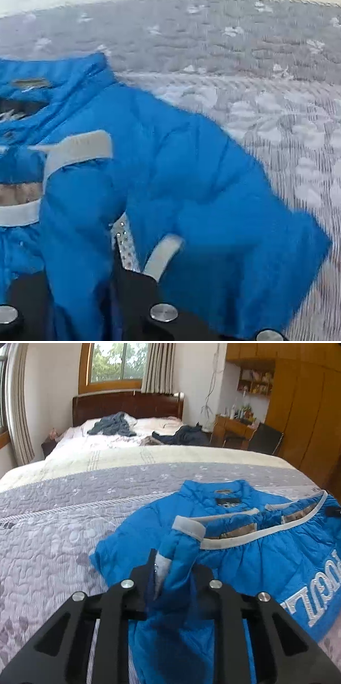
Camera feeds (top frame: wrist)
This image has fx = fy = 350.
the depth at the point at x=334, y=276? 0.195 m.
I want to know how far the point at x=76, y=22 is from the point at x=206, y=244. 0.329 m.
What's the 3D distance the point at x=29, y=138 to the point at x=334, y=276? 0.250 m.
Find how much deeper the point at x=269, y=35 is than the point at x=29, y=138 in this image. 0.061 m.
